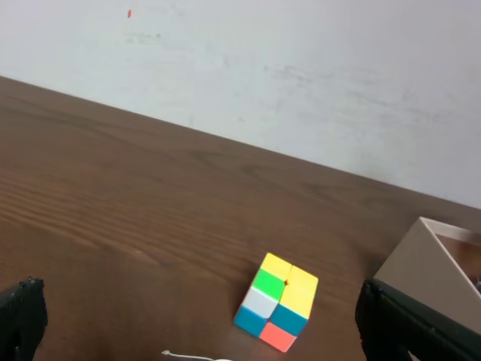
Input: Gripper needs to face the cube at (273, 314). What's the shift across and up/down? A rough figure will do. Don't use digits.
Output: six centimetres right, fourteen centimetres down
